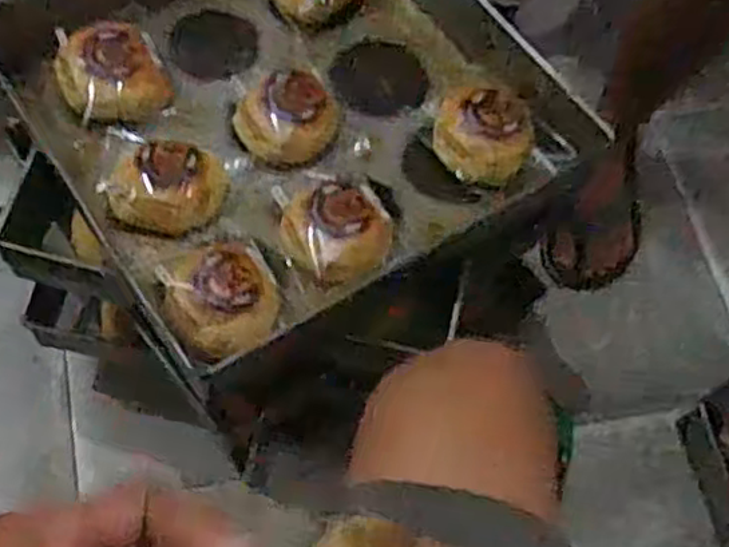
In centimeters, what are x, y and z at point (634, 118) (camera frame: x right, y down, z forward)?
(33.4, -19.0, 114.1)

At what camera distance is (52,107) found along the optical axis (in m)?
0.792

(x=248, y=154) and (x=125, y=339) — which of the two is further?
(x=125, y=339)

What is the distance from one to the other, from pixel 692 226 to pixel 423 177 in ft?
1.603

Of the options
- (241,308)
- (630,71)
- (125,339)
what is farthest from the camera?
(630,71)

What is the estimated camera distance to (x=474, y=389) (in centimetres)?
45.2

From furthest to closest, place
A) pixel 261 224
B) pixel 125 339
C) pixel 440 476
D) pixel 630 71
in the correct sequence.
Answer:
1. pixel 630 71
2. pixel 125 339
3. pixel 261 224
4. pixel 440 476

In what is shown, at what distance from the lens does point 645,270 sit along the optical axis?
3.687 feet

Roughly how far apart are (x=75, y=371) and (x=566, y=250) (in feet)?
2.112

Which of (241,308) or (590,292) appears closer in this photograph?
(241,308)

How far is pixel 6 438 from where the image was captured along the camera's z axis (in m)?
0.934

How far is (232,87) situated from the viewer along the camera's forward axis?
790 millimetres

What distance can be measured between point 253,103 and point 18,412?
1.550 ft

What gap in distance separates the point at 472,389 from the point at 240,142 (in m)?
0.417

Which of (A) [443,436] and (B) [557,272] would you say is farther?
(B) [557,272]

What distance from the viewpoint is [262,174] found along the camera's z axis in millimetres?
771

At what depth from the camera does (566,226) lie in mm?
1155

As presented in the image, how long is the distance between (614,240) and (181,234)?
24.93 inches

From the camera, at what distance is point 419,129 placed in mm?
803

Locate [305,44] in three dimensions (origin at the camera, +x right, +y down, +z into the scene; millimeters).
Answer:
(-60, -220, 845)

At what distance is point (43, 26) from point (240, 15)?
19.0 cm

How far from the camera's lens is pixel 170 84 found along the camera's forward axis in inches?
30.98

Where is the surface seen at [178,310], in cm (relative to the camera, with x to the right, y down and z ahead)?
(-15.2, 3.0, 67.4)
